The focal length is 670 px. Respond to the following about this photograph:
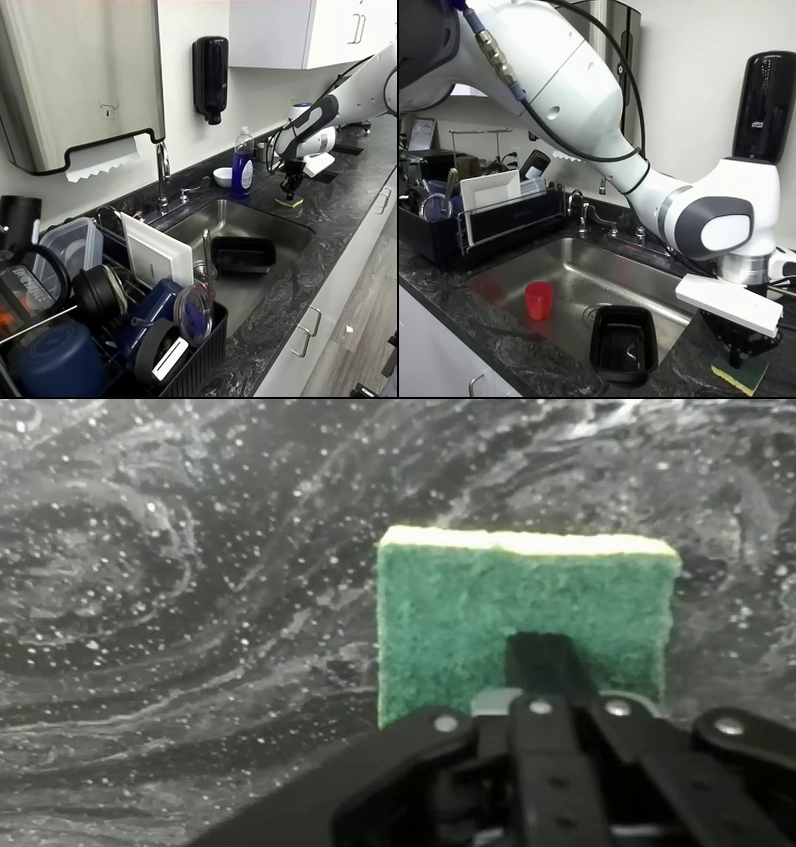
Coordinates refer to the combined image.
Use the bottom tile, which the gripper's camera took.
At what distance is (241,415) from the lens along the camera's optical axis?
165 mm

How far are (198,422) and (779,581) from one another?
0.149 meters

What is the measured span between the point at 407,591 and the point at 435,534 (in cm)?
1.6

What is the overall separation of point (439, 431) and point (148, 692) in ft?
0.380

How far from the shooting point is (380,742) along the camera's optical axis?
11.6cm

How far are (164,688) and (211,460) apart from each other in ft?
0.234

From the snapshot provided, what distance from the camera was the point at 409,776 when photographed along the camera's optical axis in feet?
0.355

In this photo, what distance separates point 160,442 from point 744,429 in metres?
0.140

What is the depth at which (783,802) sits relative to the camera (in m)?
0.112

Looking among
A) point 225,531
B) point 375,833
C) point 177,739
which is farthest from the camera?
point 177,739

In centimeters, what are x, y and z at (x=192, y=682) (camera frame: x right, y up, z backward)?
(-6.0, -1.7, -20.1)

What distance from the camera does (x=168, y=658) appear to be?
7.81 inches

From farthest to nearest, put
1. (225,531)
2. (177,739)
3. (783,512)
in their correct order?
(177,739) > (225,531) > (783,512)

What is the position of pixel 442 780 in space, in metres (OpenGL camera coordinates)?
(0.008, -0.027, -0.118)

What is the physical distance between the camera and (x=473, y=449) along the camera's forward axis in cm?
16.0

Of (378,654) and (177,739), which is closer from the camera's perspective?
(378,654)

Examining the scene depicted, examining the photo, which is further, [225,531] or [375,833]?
[225,531]

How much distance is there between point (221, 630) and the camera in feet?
0.628

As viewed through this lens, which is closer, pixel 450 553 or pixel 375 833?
pixel 375 833

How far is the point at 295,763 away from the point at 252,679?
0.100 feet

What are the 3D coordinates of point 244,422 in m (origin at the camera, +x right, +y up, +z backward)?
(-0.038, 0.049, -0.165)

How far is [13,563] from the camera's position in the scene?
19.2cm

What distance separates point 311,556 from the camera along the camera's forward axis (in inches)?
7.01
